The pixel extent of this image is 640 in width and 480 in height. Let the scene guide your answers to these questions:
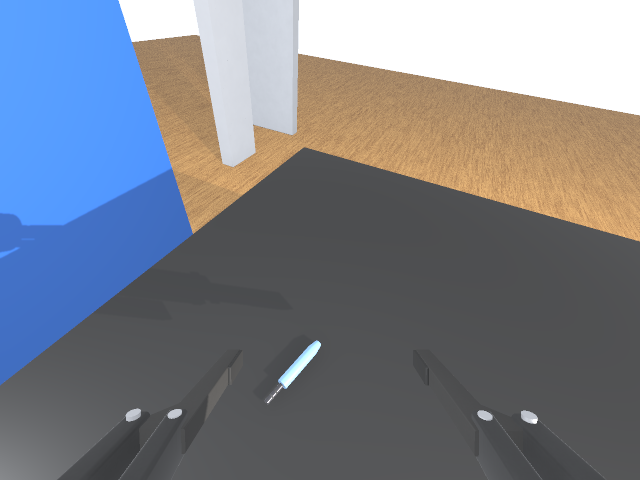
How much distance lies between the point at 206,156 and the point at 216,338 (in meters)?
1.73

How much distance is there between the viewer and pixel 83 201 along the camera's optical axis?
1.649ft

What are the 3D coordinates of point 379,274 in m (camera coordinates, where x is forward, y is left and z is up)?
(0.261, -0.056, -0.033)

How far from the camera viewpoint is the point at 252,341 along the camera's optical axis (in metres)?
0.20

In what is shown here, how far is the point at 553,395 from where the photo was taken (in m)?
0.19

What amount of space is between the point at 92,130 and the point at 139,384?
49.6 cm

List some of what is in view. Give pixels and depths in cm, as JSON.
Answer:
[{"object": "plug", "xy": [294, 370], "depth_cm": 18.4}]

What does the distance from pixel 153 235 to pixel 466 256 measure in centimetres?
67.5

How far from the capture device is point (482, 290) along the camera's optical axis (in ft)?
0.84

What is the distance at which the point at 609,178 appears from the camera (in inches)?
74.93

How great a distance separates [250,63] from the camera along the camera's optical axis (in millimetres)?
1838

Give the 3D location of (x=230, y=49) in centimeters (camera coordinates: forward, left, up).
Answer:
(131.4, 42.6, 90.6)

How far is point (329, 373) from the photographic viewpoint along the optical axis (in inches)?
7.54

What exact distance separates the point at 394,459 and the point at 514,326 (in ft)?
0.49

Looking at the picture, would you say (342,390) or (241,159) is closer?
(342,390)

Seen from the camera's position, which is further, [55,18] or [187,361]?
[55,18]

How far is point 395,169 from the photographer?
176.7cm

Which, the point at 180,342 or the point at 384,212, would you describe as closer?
the point at 180,342
